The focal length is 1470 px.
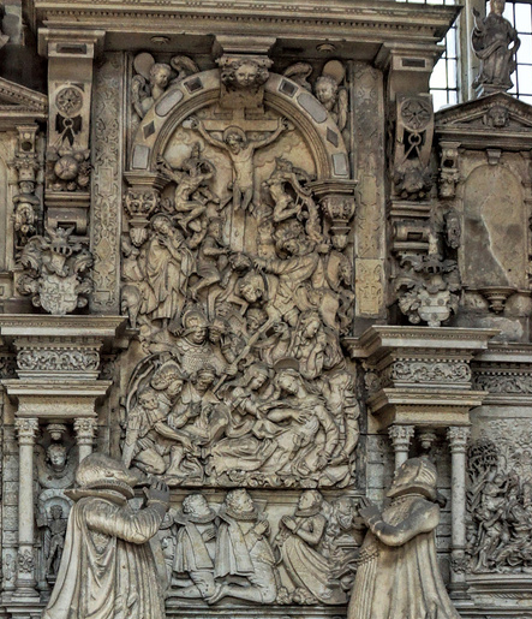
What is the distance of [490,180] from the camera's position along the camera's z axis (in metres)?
9.33

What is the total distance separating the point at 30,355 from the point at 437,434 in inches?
95.4

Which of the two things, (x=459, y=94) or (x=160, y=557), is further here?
(x=459, y=94)

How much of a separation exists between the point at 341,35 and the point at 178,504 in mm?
2969

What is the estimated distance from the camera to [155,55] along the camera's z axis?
29.8 feet

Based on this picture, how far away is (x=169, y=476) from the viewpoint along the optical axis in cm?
858

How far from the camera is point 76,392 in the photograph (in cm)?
830

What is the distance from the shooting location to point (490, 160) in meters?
9.31

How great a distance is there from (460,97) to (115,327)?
10.6 feet

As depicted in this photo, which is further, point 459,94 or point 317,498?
point 459,94

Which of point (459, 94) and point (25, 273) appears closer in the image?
point (25, 273)

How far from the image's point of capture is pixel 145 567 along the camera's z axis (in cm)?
797

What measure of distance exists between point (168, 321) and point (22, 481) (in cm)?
130

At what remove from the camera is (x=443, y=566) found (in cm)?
865

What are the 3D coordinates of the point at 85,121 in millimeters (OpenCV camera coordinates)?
(-1068, -1108, 8751)

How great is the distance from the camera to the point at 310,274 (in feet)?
29.5

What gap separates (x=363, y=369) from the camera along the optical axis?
8903 millimetres

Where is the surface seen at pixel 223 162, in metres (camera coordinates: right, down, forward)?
(-0.26, -0.90, 9.13)

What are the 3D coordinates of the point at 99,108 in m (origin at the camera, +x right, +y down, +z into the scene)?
(-1.01, -1.21, 8.93)

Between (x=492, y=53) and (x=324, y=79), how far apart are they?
1.13 meters

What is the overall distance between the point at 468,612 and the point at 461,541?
17.2 inches
